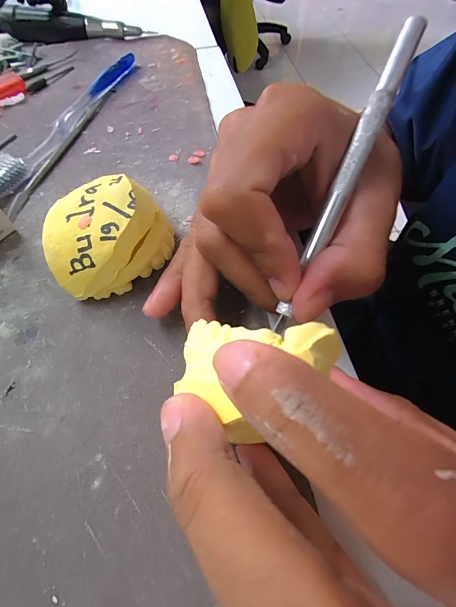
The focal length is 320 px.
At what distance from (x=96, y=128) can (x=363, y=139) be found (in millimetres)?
191

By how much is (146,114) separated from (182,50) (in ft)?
0.353

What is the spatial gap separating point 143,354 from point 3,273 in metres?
0.092

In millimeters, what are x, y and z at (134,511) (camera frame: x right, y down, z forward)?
(-34, 73, 112)

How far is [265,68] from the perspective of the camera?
5.827 ft

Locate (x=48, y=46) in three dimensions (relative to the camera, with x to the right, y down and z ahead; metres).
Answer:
(-0.176, -0.251, 0.292)

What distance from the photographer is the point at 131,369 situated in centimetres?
13.7

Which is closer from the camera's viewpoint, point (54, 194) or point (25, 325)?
point (25, 325)

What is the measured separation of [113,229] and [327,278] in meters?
0.089

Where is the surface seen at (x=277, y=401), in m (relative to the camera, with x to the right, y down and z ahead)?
(0.008, 0.017, 0.058)

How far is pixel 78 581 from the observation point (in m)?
0.102

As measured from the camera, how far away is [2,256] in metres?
0.165

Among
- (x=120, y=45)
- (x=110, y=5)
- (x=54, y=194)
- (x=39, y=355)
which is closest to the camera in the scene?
(x=39, y=355)

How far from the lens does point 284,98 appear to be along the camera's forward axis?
0.353ft

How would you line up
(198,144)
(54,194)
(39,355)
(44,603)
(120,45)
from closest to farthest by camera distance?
1. (44,603)
2. (39,355)
3. (54,194)
4. (198,144)
5. (120,45)

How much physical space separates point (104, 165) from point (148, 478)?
0.188 m

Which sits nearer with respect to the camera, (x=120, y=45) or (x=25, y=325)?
(x=25, y=325)

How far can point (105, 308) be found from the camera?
15.2 centimetres

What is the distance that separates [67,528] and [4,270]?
12.6 centimetres

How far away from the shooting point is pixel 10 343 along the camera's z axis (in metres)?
0.140

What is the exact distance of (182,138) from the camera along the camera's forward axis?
0.223 metres

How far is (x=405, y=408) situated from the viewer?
113 mm

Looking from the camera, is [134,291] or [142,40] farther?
[142,40]
